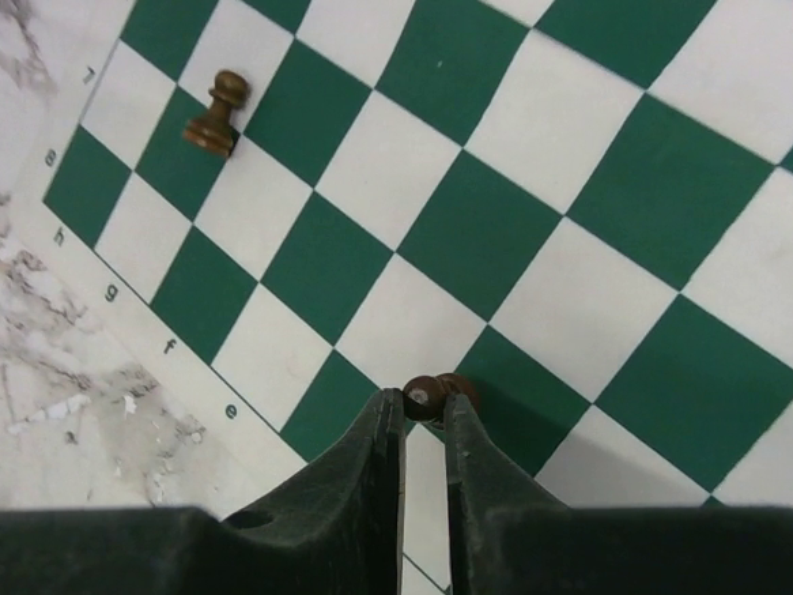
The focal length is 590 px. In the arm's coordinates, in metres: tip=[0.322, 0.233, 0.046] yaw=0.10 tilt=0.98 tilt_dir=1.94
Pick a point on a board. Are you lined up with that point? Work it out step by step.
Board: at (645, 210)
Spot straight below the gripper: (464, 398)
Offset right in the image ≈ 0.053 m
Offset up in the image ≈ 0.050 m
Image right, in the arm's axes = (cos(yaw), sin(yaw)) = (cos(0.10), sin(0.10)) = (0.995, 0.100)
Image up, in the arm's axes = (-sin(yaw), cos(yaw)) = (-0.100, 0.995)
Move = offset right · image right + offset up · image up = 0.053 · (0.995, 0.100) + 0.050 · (-0.100, 0.995) = (0.048, 0.055) m
New position = tip + move = (0.322, 0.233) + (0.048, 0.055) = (0.370, 0.288) m
Length of the move = √(0.048² + 0.055²) = 0.073 m
Lined up (within 0.02 m)? 0.073 ≥ 0.02, so no
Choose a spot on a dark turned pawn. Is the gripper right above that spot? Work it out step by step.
Dark turned pawn: at (208, 132)
Spot straight below the gripper: (464, 398)
Offset right in the image ≈ -0.083 m
Offset up in the image ≈ 0.088 m
Image right, in the arm's axes = (cos(yaw), sin(yaw)) = (cos(0.10), sin(0.10)) = (0.995, 0.100)
Image up, in the arm's axes = (-sin(yaw), cos(yaw)) = (-0.100, 0.995)
Move = offset right · image right + offset up · image up = -0.083 · (0.995, 0.100) + 0.088 · (-0.100, 0.995) = (-0.091, 0.079) m
New position = tip + move = (0.322, 0.233) + (-0.091, 0.079) = (0.231, 0.312) m
Length of the move = √((-0.091)² + 0.079²) = 0.121 m
Lined up (within 0.02 m)? 0.121 ≥ 0.02, so no
